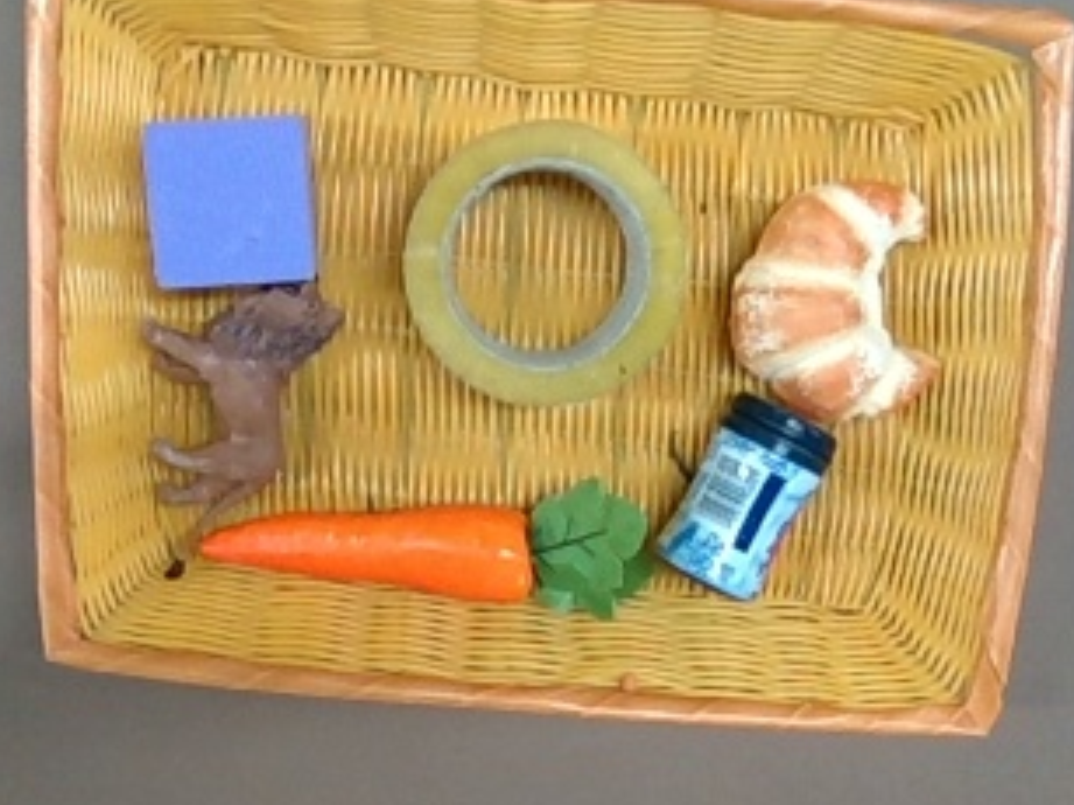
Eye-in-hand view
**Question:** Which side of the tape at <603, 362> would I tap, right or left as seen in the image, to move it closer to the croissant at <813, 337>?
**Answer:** left

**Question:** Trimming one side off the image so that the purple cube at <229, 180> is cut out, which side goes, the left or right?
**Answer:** left

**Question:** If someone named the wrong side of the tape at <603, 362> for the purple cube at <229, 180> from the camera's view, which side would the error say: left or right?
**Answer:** right

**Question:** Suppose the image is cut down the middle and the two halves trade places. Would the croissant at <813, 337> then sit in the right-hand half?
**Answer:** no

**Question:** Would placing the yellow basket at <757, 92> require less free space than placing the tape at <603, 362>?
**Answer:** no

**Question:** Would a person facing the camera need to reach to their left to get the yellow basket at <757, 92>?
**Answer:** yes

